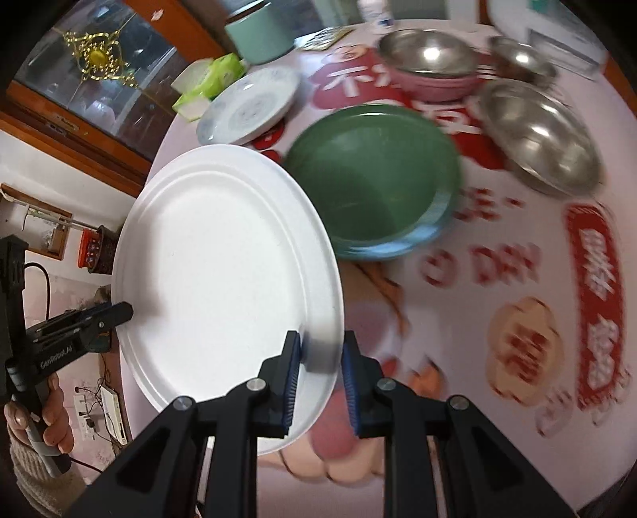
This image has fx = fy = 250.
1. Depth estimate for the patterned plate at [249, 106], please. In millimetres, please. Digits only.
304
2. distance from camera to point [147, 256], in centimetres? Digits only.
17.0
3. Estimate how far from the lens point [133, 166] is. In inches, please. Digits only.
31.2
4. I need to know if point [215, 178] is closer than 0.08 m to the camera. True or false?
false
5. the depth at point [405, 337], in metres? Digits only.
0.182
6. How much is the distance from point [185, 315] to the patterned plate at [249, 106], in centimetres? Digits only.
32.7
